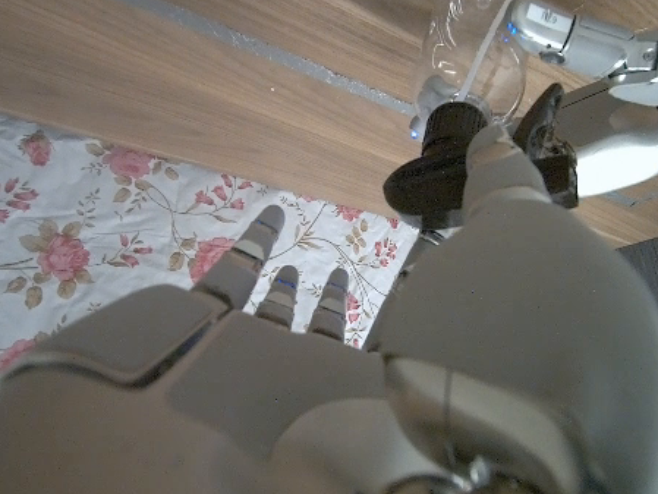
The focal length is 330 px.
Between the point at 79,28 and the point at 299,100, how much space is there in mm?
219

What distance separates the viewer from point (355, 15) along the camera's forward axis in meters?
0.308

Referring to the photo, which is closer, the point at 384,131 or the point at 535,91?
the point at 535,91

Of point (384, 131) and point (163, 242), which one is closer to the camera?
point (384, 131)

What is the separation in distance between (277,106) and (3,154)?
14.72 inches

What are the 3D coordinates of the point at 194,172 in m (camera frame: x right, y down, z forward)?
(-0.220, -0.113, 0.565)

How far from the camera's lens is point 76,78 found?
40.6 cm

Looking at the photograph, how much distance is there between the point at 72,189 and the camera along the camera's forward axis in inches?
19.64

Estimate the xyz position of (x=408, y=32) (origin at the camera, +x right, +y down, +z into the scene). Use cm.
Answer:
(7.8, -19.2, 31.8)

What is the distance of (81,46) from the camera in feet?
1.200

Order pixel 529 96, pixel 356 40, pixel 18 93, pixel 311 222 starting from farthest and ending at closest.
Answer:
pixel 311 222
pixel 18 93
pixel 529 96
pixel 356 40

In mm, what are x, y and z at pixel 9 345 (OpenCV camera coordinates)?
(-389, 112, 430)

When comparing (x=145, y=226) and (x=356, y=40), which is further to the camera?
(x=145, y=226)

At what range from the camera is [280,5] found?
1.008 ft

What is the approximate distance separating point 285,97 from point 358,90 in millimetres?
89

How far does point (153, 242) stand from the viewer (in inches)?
20.30

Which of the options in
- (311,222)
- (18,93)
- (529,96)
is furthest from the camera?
(311,222)

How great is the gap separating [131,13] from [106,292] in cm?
32.4

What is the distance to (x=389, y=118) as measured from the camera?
42.0cm

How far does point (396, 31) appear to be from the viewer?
31.8 cm

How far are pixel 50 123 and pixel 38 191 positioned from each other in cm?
8.7

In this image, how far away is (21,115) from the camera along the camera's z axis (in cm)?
47.2

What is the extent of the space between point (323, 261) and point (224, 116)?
10.93 inches
